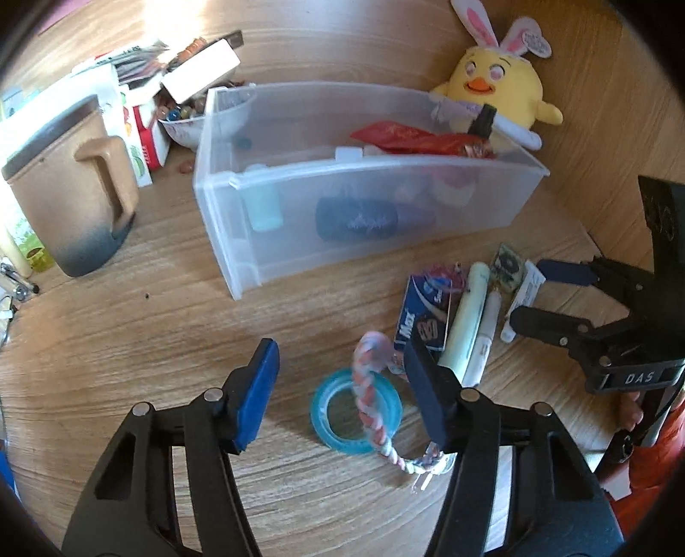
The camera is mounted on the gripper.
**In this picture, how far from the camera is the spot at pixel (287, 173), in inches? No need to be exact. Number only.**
4

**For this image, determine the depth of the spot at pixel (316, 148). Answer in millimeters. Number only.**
246

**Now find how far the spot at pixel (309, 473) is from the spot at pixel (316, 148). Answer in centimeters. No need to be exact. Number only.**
27

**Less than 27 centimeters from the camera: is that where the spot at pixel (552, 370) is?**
Yes.

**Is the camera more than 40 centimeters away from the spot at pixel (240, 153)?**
No.

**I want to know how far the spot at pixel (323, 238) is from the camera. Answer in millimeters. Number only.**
139

